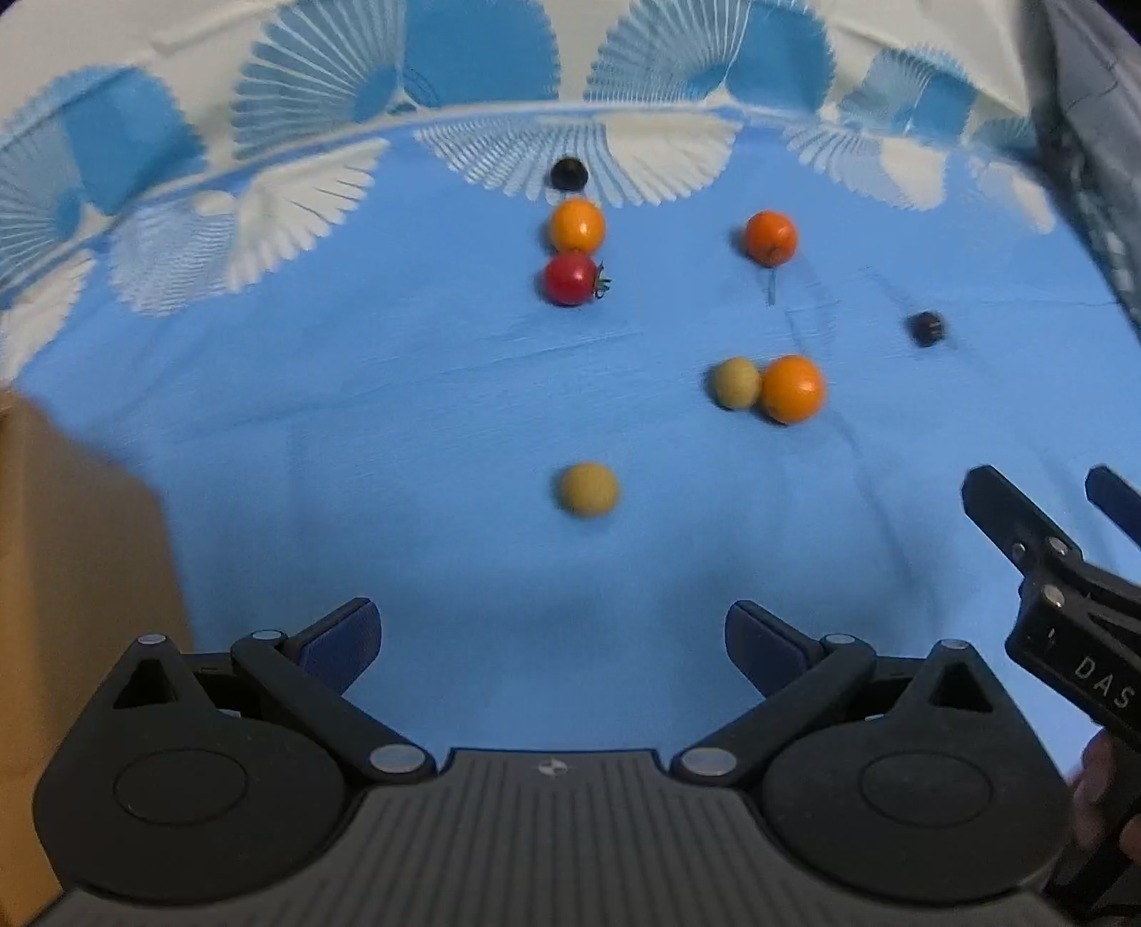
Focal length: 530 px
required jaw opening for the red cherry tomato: 0.03 m
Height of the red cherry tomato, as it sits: 0.02 m
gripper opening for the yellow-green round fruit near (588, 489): 0.03 m
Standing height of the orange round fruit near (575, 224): 0.03 m
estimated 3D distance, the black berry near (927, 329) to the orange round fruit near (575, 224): 0.26 m
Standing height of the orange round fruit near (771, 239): 0.03 m
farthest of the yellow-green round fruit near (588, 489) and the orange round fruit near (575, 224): The orange round fruit
